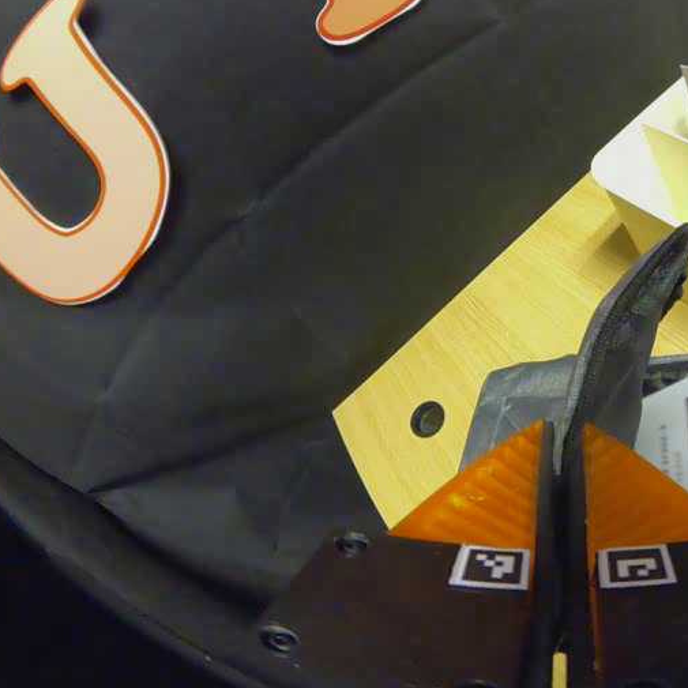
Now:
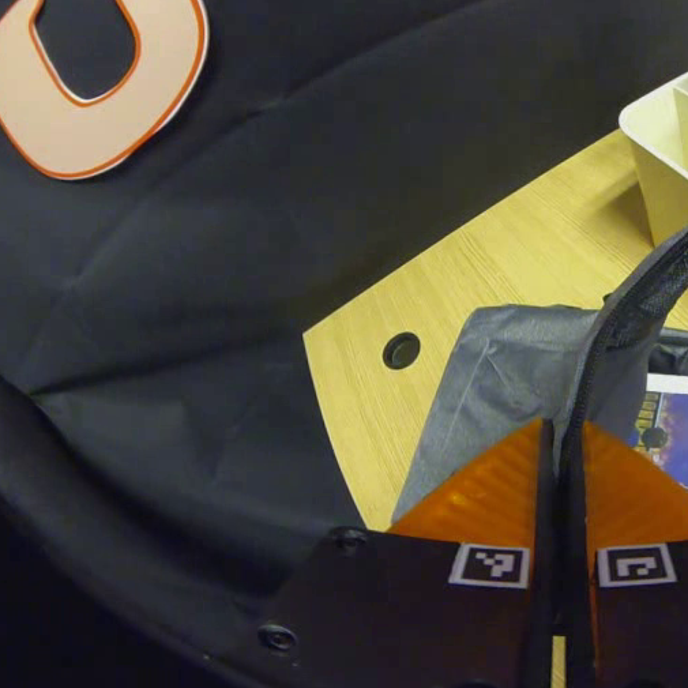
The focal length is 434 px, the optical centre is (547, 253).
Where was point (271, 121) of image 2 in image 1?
[252, 223]
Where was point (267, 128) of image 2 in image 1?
[249, 231]
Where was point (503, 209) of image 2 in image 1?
[500, 263]
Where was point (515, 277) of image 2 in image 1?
[523, 333]
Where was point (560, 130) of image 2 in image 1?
[539, 181]
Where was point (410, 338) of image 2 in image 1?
[434, 406]
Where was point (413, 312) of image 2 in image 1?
[432, 381]
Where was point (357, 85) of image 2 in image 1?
[326, 173]
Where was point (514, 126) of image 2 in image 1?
[492, 182]
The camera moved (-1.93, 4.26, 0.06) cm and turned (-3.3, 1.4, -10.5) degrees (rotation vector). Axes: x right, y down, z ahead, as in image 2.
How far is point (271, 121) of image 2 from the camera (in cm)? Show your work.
Match in image 1: (252, 223)
Lens distortion: too large to triangulate
Depth by eye ≈ 37.6 cm
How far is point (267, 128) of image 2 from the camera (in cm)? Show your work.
Match in image 1: (249, 231)
Lens distortion: too large to triangulate
Depth by eye ≈ 37.7 cm
